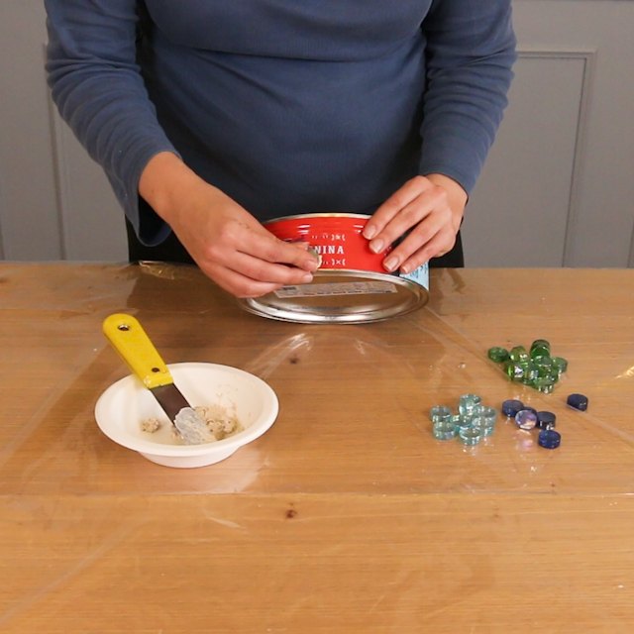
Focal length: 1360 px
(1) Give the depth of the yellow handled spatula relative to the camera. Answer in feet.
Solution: 4.3
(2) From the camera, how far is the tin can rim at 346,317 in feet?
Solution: 5.0
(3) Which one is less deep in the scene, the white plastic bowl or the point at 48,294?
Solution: white plastic bowl
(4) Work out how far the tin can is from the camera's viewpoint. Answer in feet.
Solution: 4.9
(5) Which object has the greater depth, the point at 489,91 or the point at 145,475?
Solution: point at 489,91
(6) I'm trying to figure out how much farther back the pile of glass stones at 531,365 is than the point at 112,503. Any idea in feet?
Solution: 0.6
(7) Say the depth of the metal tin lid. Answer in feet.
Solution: 5.1
